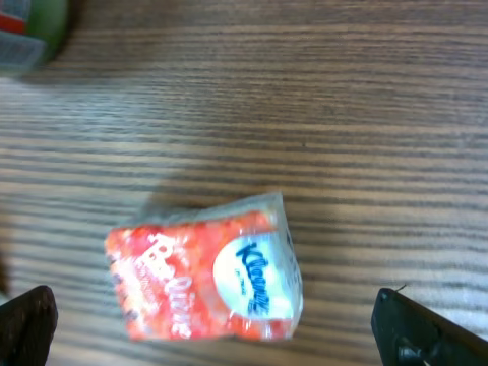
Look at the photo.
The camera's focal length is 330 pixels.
Find: distance between gripper tips and the packet @ x=204, y=267. around 2.0 cm
